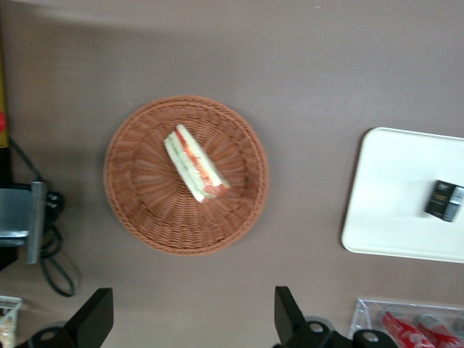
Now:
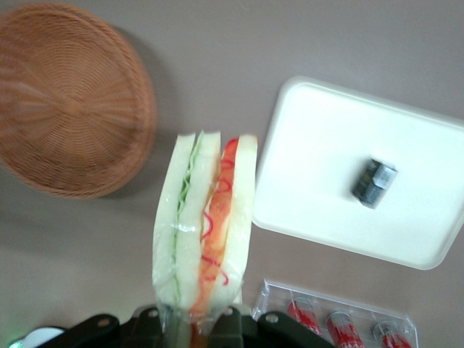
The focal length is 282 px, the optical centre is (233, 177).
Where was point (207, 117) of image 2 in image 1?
[301, 166]
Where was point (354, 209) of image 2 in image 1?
[430, 224]
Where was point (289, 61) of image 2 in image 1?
[366, 111]
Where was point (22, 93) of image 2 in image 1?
[142, 169]
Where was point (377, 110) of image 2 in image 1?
[440, 141]
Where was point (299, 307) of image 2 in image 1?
[395, 317]
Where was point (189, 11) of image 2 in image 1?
[281, 82]
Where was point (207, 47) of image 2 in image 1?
[298, 109]
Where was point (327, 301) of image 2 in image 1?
[414, 307]
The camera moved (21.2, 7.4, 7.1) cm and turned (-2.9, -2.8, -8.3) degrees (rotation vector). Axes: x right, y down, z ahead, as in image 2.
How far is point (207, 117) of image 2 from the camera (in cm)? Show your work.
Same point in image 1: (301, 166)
Lens distortion: small
With the camera's turn undone = (301, 166) rotated by (2.9, 2.8, 8.3) degrees = (318, 163)
Shift in x = 318 − 207 = 111 px
Pixels from centre = 318 − 233 = 85 px
Depth = (focal length × move right − pixels from centre × move ahead) ÷ shift = (282 × 21.2 − 85 × 7.1) ÷ 111 = (5978.4 − 603.5) ÷ 111 = 5374.9 ÷ 111 = 48.4 cm
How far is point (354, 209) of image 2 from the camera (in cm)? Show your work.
Same point in image 1: (430, 224)
Lens distortion: small
With the camera's turn undone = (430, 224) rotated by (2.9, 2.8, 8.3) degrees = (441, 240)
Shift in x = 441 − 354 = 87 px
Pixels from centre = 441 − 233 = 208 px
Depth = (focal length × move right − pixels from centre × move ahead) ÷ shift = (282 × 21.2 − 208 × 7.1) ÷ 87 = (5978.4 − 1476.8) ÷ 87 = 4501.6 ÷ 87 = 51.7 cm
